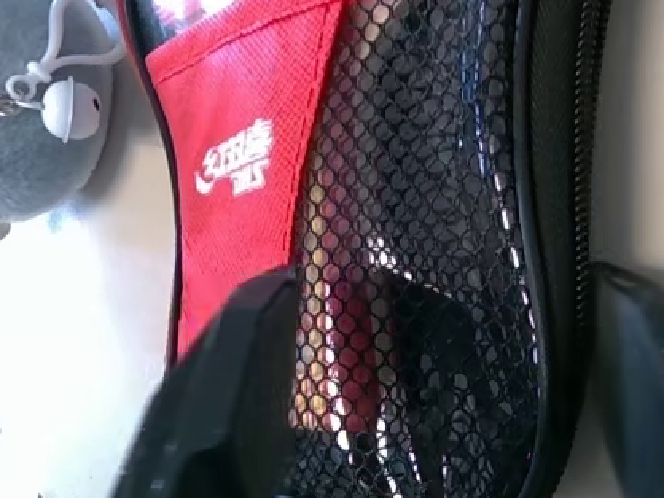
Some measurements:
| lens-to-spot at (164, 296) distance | 23.0 centimetres |
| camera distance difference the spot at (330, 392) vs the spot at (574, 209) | 2.8 centimetres |
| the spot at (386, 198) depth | 12.6 centimetres |
